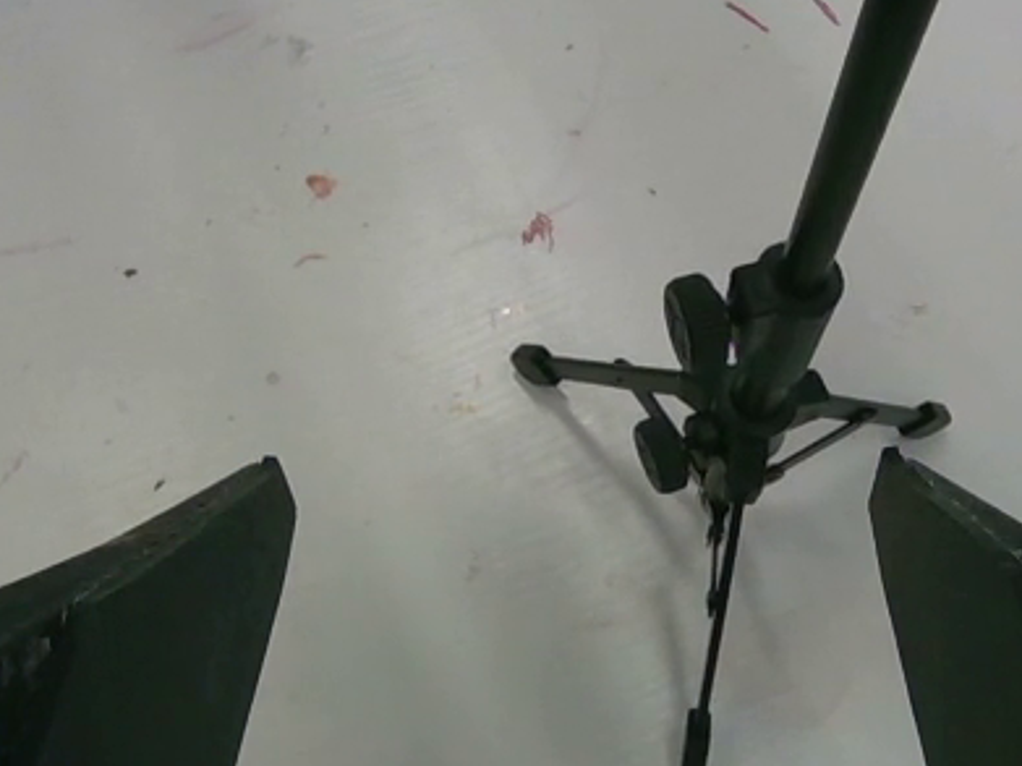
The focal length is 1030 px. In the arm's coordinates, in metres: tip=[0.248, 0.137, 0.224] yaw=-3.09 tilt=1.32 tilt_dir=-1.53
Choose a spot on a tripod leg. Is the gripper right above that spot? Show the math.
Tripod leg: pixel (699, 728)
Spot straight below the gripper: (577, 691)
Gap right in the picture ≈ 0.038 m
Gap up in the picture ≈ -0.013 m
Picture right, in the arm's axes = (cos(yaw), sin(yaw)) = (cos(-3.09), sin(-3.09)) = (-0.999, -0.052)
Picture up, in the arm's axes = (-sin(yaw), cos(yaw)) = (0.052, -0.999)
Move = gap right × picture right + gap up × picture up = 0.038 × (-0.999, -0.052) + (-0.013) × (0.052, -0.999) = (-0.039, 0.011) m
Goal = tip + move = (0.248, 0.137) + (-0.039, 0.011) = (0.209, 0.148) m
Distance to move = √((-0.039)² + 0.011²) = 0.041 m
Lined up (within 0.02 m)? 0.041 ≥ 0.02, so no
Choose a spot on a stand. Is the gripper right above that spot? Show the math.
Stand: pixel (746, 380)
Spot straight below the gripper: (577, 691)
Gap right in the picture ≈ 0.039 m
Gap up in the picture ≈ 0.051 m
Picture right, in the arm's axes = (cos(yaw), sin(yaw)) = (cos(-3.09), sin(-3.09)) = (-0.999, -0.052)
Picture up, in the arm's axes = (-sin(yaw), cos(yaw)) = (0.052, -0.999)
Move = gap right × picture right + gap up × picture up = 0.039 × (-0.999, -0.052) + 0.051 × (0.052, -0.999) = (-0.036, -0.053) m
Goal = tip + move = (0.248, 0.137) + (-0.036, -0.053) = (0.212, 0.084) m
Distance to move = √((-0.036)² + (-0.053)²) = 0.064 m
Lined up (within 0.02 m)? 0.064 ≥ 0.02, so no
